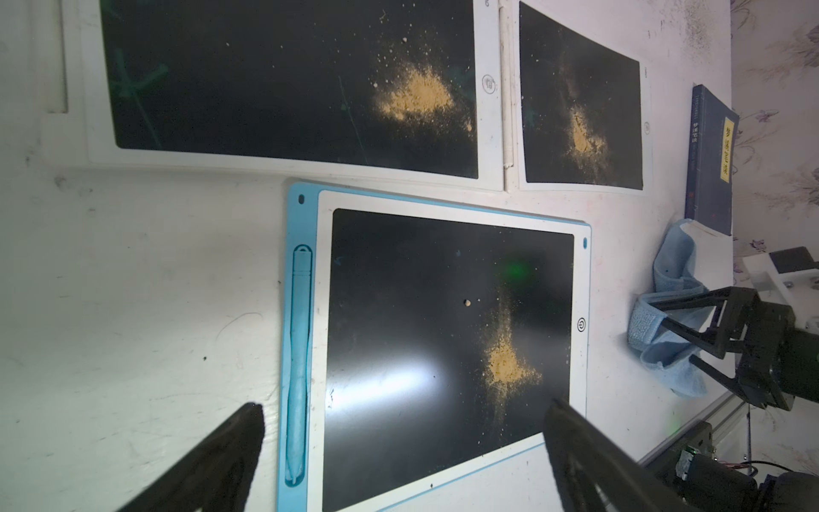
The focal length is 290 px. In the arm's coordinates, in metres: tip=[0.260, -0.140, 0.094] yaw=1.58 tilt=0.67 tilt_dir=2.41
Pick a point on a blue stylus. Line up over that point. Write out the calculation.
Blue stylus: pixel (303, 254)
Spot straight below the gripper: (336, 343)
Error right in the image ≈ -0.020 m
Error up in the image ≈ 0.050 m
Image right, in the arm's axes = (cos(yaw), sin(yaw)) = (cos(1.58), sin(1.58)) = (-0.009, 1.000)
Image up, in the arm's axes = (-sin(yaw), cos(yaw)) = (-1.000, -0.009)
Move = error right * image right + error up * image up = -0.020 * (-0.009, 1.000) + 0.050 * (-1.000, -0.009) = (-0.050, -0.020) m
Target = tip + move = (0.260, -0.140) + (-0.050, -0.020) = (0.210, -0.160) m
Distance to move = sqrt((-0.050)^2 + (-0.020)^2) = 0.054 m
Lined up before the move (within 0.02 m)? 0.054 >= 0.02, so no
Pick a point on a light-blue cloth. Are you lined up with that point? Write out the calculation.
Light-blue cloth: pixel (663, 349)
Spot straight below the gripper: (336, 343)
Error right in the image ≈ 0.371 m
Error up in the image ≈ -0.052 m
Image right, in the arm's axes = (cos(yaw), sin(yaw)) = (cos(1.58), sin(1.58)) = (-0.009, 1.000)
Image up, in the arm's axes = (-sin(yaw), cos(yaw)) = (-1.000, -0.009)
Move = error right * image right + error up * image up = 0.371 * (-0.009, 1.000) + (-0.052) * (-1.000, -0.009) = (0.049, 0.371) m
Target = tip + move = (0.260, -0.140) + (0.049, 0.371) = (0.309, 0.231) m
Distance to move = sqrt(0.049^2 + 0.371^2) = 0.374 m
Lined up (within 0.02 m)? 0.374 >= 0.02, so no
